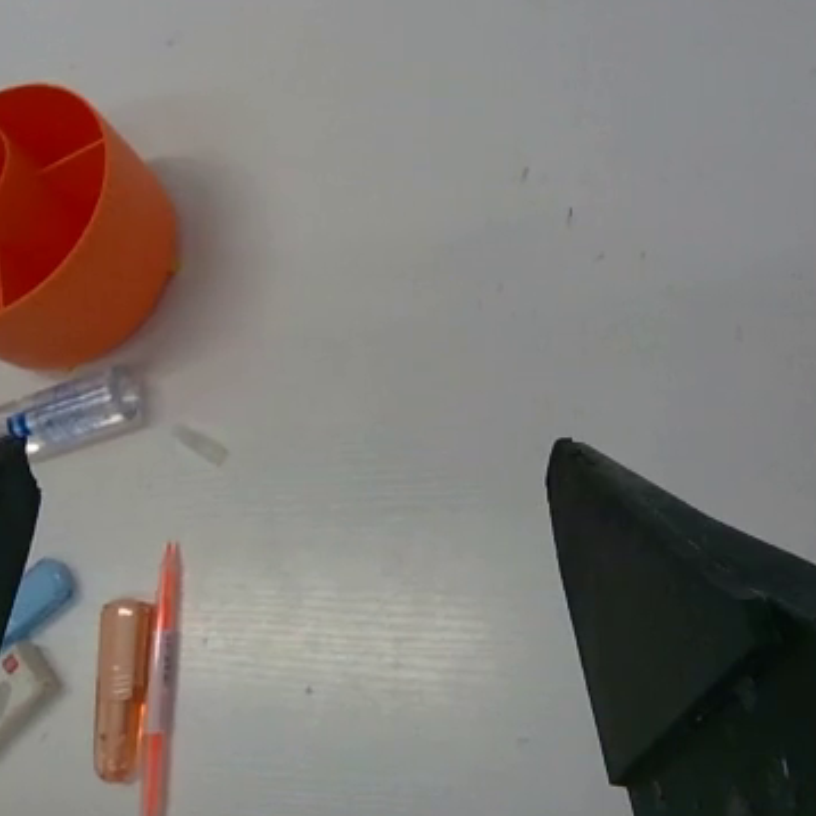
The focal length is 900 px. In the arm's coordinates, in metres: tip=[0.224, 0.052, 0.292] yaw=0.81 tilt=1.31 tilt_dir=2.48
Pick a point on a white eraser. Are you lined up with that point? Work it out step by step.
White eraser: pixel (21, 684)
Where the gripper would land, going straight down: (550, 640)
Gap right in the picture ≈ -0.263 m
Gap up in the picture ≈ -0.015 m
Picture right, in the arm's axes = (cos(yaw), sin(yaw)) = (cos(0.81), sin(0.81)) = (0.689, 0.724)
Picture up, in the arm's axes = (-sin(yaw), cos(yaw)) = (-0.724, 0.689)
Move = gap right * picture right + gap up * picture up = -0.263 * (0.689, 0.724) + (-0.015) * (-0.724, 0.689) = (-0.170, -0.201) m
New position = tip + move = (0.224, 0.052) + (-0.170, -0.201) = (0.054, -0.149) m
Distance to move = sqrt((-0.170)^2 + (-0.201)^2) = 0.263 m
Lined up (within 0.02 m)? 0.263 >= 0.02, so no
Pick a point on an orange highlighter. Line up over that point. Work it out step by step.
Orange highlighter: pixel (169, 591)
Where the gripper would land, going straight down: (550, 640)
Gap right in the picture ≈ -0.187 m
Gap up in the picture ≈ 0.030 m
Picture right, in the arm's axes = (cos(yaw), sin(yaw)) = (cos(0.81), sin(0.81)) = (0.689, 0.724)
Picture up, in the arm's axes = (-sin(yaw), cos(yaw)) = (-0.724, 0.689)
Move = gap right * picture right + gap up * picture up = -0.187 * (0.689, 0.724) + 0.030 * (-0.724, 0.689) = (-0.151, -0.115) m
New position = tip + move = (0.224, 0.052) + (-0.151, -0.115) = (0.073, -0.063) m
Distance to move = sqrt((-0.151)^2 + (-0.115)^2) = 0.190 m
Already lined up (within 0.02 m)? 0.190 >= 0.02, so no
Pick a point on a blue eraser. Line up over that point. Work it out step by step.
Blue eraser: pixel (46, 586)
Where the gripper would land, going straight down: (550, 640)
Gap right in the picture ≈ -0.257 m
Gap up in the picture ≈ 0.035 m
Picture right, in the arm's axes = (cos(yaw), sin(yaw)) = (cos(0.81), sin(0.81)) = (0.689, 0.724)
Picture up, in the arm's axes = (-sin(yaw), cos(yaw)) = (-0.724, 0.689)
Move = gap right * picture right + gap up * picture up = -0.257 * (0.689, 0.724) + 0.035 * (-0.724, 0.689) = (-0.202, -0.162) m
New position = tip + move = (0.224, 0.052) + (-0.202, -0.162) = (0.022, -0.110) m
Distance to move = sqrt((-0.202)^2 + (-0.162)^2) = 0.259 m
Already lined up (within 0.02 m)? 0.259 >= 0.02, so no
